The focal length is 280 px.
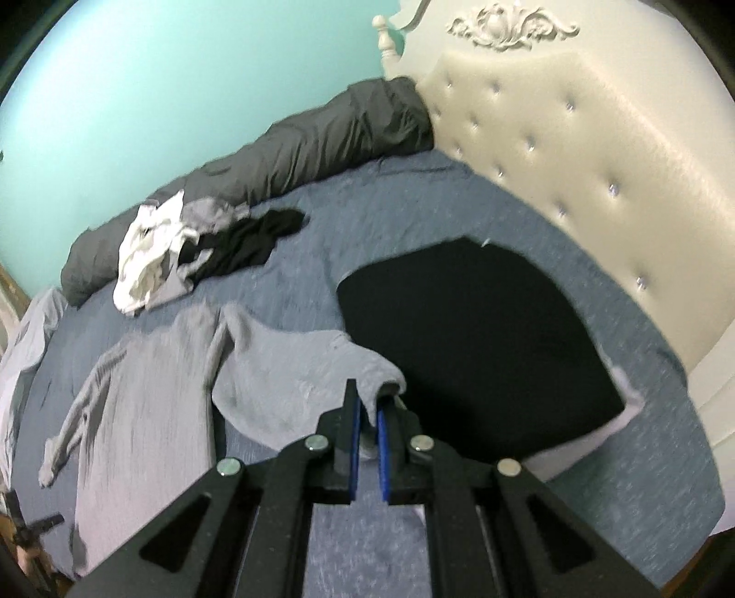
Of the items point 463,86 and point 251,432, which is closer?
point 251,432

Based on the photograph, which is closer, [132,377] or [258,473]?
[258,473]

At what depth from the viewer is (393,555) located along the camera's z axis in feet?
0.660

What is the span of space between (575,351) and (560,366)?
0.025 metres

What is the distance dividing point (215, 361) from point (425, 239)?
16.98 inches

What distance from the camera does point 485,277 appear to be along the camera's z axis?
28.4cm

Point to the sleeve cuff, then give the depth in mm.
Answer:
(384, 375), 116 mm

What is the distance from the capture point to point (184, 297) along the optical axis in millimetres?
615

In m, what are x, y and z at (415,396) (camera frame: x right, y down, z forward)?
(0.041, 0.068, 0.231)

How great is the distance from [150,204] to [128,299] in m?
0.470

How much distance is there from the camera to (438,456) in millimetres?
75

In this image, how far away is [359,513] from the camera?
0.792 feet

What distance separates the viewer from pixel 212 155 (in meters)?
0.916

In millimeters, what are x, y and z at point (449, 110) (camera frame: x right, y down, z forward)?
(215, -543, 580)

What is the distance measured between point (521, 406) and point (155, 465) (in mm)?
520

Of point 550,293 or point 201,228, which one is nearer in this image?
point 550,293

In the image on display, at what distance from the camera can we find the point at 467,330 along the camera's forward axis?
9.82 inches

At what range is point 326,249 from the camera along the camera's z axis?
58.6 cm
